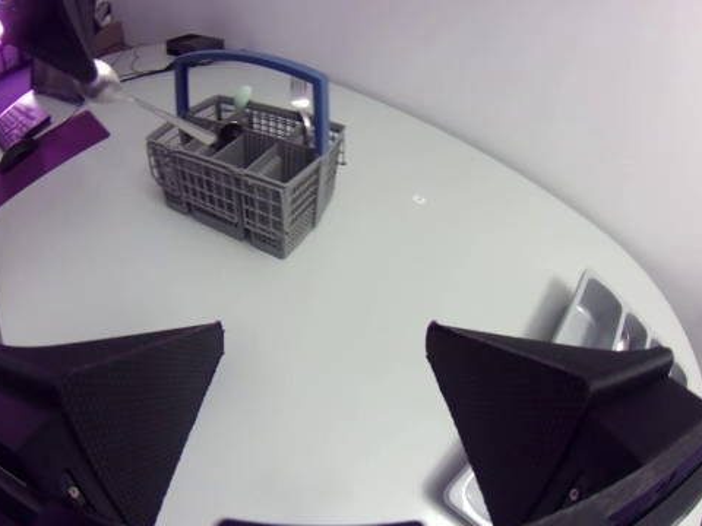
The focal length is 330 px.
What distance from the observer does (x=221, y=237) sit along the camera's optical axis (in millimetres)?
409

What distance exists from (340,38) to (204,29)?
0.690 metres

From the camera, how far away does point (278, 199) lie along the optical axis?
0.329 m

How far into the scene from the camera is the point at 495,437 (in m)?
0.065

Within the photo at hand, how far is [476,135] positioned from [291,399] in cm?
63.5

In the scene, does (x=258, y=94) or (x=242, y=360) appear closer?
(x=242, y=360)

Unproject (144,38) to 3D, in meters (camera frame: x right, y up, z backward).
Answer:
(-1.138, 1.249, -1.269)

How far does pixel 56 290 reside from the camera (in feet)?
1.019

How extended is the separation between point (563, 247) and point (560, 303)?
0.428 ft

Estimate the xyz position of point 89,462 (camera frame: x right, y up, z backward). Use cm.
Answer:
(-4.3, -3.5, -3.5)

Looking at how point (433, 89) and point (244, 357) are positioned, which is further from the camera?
point (433, 89)

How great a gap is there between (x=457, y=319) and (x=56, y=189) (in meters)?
0.696

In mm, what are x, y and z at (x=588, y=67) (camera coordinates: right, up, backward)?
(440, 341, -408)

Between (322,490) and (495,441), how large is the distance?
0.813 ft

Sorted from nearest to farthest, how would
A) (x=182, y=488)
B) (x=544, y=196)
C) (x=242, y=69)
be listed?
(x=182, y=488), (x=544, y=196), (x=242, y=69)

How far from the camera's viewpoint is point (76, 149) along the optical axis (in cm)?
50.0

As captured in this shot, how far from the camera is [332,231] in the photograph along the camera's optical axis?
17.39 inches

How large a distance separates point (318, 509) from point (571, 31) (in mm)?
769

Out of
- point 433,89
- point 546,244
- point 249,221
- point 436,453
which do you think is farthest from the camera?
point 433,89

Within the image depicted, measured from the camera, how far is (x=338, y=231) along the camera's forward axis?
1.454 feet

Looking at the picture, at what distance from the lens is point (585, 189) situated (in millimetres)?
551

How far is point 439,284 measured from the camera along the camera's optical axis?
0.410m

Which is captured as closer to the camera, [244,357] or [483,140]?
[244,357]
